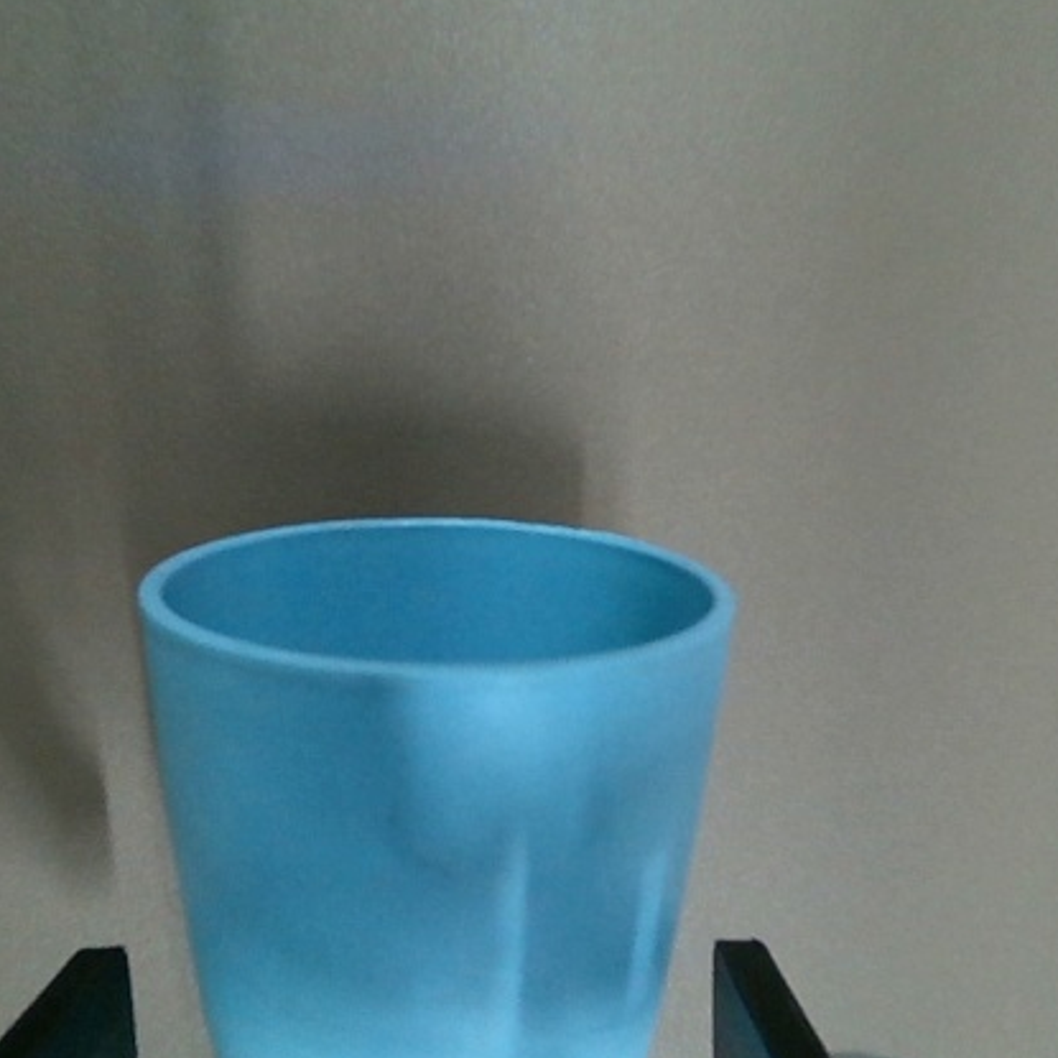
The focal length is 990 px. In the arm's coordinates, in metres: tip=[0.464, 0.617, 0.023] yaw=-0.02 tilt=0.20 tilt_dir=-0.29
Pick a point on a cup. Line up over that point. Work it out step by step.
Cup: at (437, 727)
Going straight down, the gripper lands at: (425, 964)
Error right in the image ≈ -0.004 m
Error up in the image ≈ 0.055 m
Image right, in the arm's axes = (cos(yaw), sin(yaw)) = (cos(-0.02), sin(-0.02)) = (1.000, -0.020)
Image up, in the arm's axes = (-sin(yaw), cos(yaw)) = (0.020, 1.000)
Move = error right × image right + error up × image up = -0.004 × (1.000, -0.020) + 0.055 × (0.020, 1.000) = (-0.003, 0.055) m
New position = tip + move = (0.464, 0.617) + (-0.003, 0.055) = (0.461, 0.672) m
Length of the move = √((-0.003)² + 0.055²) = 0.055 m
Already lined up (within 0.02 m)? 0.055 ≥ 0.02, so no
